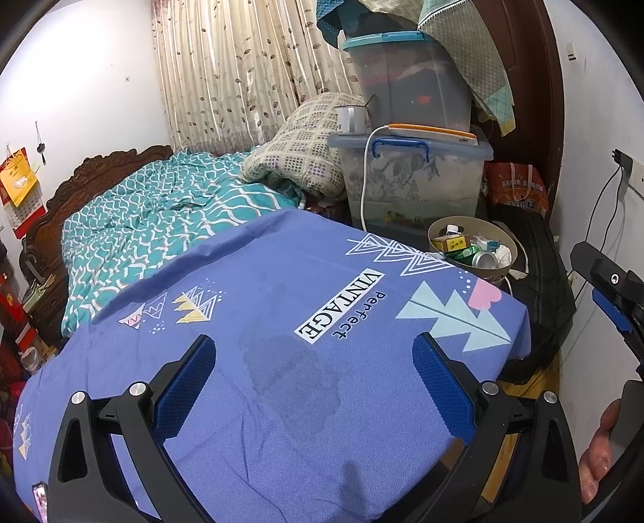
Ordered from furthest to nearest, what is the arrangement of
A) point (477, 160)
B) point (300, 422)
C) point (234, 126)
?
point (234, 126), point (477, 160), point (300, 422)

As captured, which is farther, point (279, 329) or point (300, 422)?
point (279, 329)

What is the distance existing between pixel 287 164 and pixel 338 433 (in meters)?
0.740

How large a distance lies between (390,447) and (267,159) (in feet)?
2.697

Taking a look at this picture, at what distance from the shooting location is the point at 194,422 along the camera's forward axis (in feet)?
0.762

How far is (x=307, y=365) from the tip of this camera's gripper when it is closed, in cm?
17.8

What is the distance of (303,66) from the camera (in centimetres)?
106.1

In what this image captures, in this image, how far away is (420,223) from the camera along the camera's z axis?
679mm

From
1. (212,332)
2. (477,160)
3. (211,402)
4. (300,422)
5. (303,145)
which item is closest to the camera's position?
(300,422)

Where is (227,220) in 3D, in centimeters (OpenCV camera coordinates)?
(-27.5, -15.4, 71.8)

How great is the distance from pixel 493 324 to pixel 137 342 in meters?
0.597

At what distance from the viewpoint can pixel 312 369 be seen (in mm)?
283

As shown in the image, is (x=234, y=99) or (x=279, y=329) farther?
(x=234, y=99)

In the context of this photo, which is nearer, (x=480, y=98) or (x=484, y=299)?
(x=484, y=299)

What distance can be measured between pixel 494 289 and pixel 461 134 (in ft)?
1.353

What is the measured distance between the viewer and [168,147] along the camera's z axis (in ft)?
6.340

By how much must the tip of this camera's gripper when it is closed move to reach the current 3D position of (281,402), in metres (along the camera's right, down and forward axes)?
(-0.039, 0.116, 0.120)

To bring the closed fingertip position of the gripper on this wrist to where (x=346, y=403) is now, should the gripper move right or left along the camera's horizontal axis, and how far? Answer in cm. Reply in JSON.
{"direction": "right", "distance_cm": 3.3}

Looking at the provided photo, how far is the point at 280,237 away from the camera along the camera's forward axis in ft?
1.953

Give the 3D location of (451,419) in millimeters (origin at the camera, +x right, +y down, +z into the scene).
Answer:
(49, 55, 68)

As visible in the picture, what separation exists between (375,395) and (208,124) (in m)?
2.179

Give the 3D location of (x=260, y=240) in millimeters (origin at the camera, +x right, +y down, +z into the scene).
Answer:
(-139, -74, 602)

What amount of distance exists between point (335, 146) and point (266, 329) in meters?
0.551

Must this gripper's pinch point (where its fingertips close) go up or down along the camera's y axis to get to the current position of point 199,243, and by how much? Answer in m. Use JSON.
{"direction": "up", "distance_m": 0.105}

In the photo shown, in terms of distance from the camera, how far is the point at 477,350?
250 millimetres

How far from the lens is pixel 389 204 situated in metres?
0.694

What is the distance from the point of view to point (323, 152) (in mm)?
742
